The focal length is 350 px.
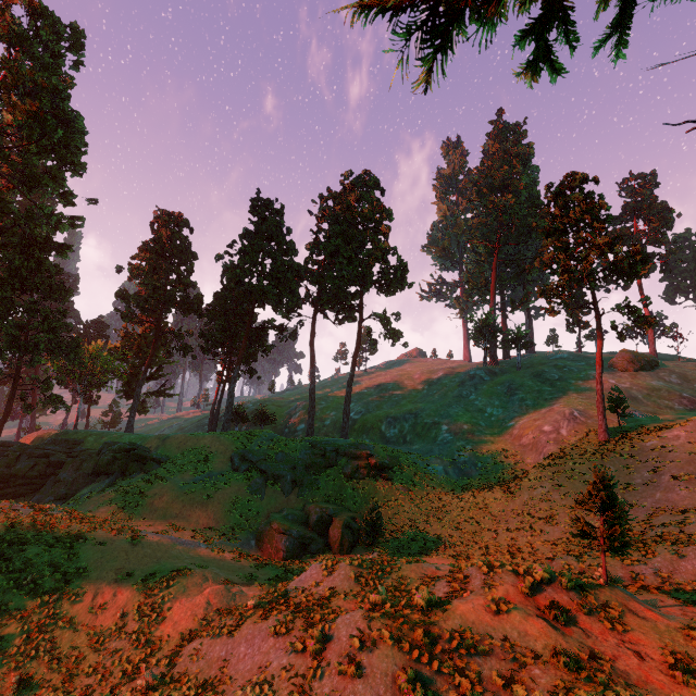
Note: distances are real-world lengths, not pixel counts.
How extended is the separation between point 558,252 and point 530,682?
32999 mm

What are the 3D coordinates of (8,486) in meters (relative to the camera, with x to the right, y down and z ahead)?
(-34.09, 13.91, 34.91)

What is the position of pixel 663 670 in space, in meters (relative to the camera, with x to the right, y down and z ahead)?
(7.41, 7.56, 8.16)

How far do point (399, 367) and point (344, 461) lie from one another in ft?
150

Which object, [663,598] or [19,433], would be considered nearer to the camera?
[663,598]

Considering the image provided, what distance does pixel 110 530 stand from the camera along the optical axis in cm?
2106

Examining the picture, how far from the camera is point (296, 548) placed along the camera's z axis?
80.3 feet

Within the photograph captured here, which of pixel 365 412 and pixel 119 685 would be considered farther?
pixel 365 412

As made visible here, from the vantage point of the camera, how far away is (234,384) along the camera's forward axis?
132 ft

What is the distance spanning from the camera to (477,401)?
152 feet

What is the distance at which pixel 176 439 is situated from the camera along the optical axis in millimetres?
34625

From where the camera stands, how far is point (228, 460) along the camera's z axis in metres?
32.3

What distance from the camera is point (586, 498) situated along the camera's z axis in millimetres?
11922

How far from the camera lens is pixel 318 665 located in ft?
31.1

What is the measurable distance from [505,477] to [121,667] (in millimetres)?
29059

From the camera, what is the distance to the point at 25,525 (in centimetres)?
2017

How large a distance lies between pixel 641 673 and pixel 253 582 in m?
17.9

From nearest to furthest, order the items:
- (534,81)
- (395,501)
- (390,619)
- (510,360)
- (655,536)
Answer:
(390,619) < (534,81) < (655,536) < (395,501) < (510,360)

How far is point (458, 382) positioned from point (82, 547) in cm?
4729

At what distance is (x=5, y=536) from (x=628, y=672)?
92.1 ft

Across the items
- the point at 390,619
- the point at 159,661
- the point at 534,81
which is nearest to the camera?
the point at 390,619

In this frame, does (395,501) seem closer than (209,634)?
No

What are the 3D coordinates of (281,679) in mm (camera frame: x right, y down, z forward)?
(-1814, 8980, 9438)
